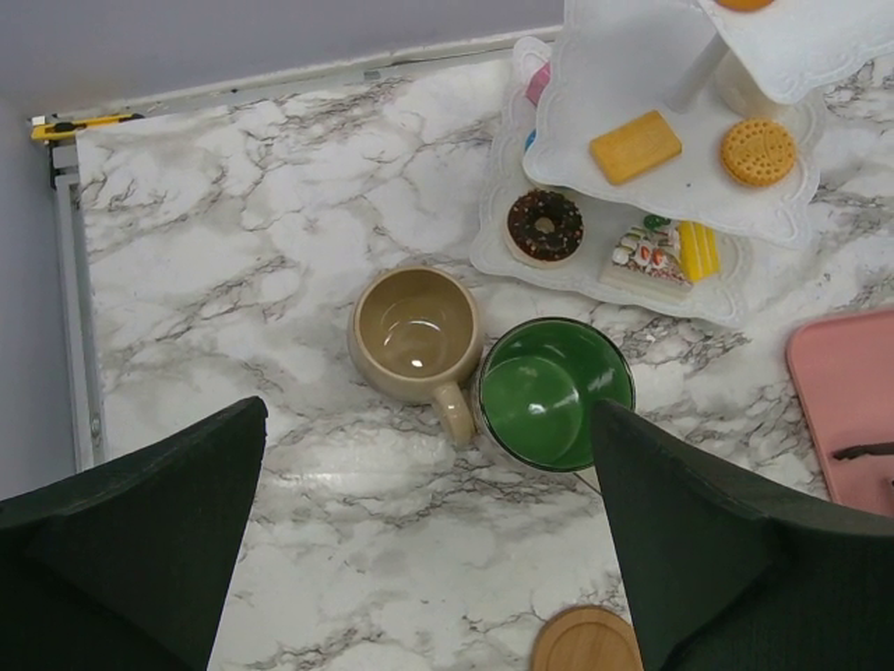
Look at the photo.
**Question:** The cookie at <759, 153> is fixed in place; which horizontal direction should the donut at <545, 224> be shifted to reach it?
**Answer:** Right

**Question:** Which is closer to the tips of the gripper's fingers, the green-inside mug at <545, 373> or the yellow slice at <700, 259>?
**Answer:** The green-inside mug

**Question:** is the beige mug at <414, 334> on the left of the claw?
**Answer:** Yes

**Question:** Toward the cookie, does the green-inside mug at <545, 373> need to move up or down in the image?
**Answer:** Up

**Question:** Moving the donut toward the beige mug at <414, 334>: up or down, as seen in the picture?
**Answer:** Down

